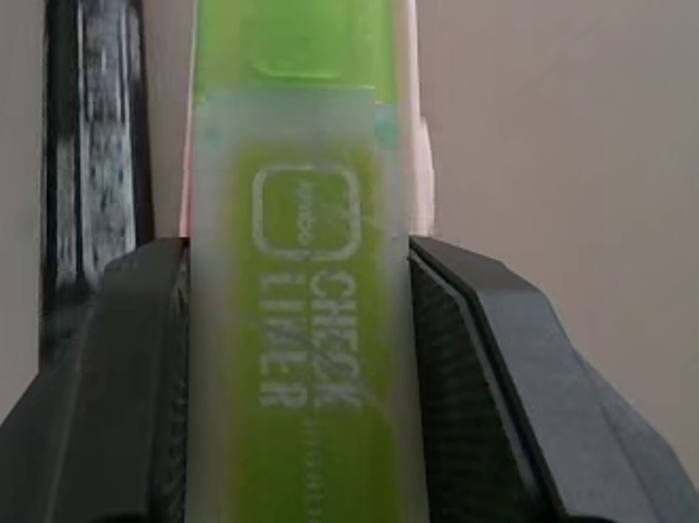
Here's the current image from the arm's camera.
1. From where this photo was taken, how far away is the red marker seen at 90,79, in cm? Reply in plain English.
About 12.9 centimetres.
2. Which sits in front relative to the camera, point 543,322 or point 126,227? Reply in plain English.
Closer: point 543,322
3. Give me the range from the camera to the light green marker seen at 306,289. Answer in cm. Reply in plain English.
The light green marker seen at 306,289 sits about 8.3 centimetres away.
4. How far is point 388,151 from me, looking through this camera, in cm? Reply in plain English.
Depth: 9.1 centimetres.
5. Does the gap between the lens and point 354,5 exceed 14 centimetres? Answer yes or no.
no
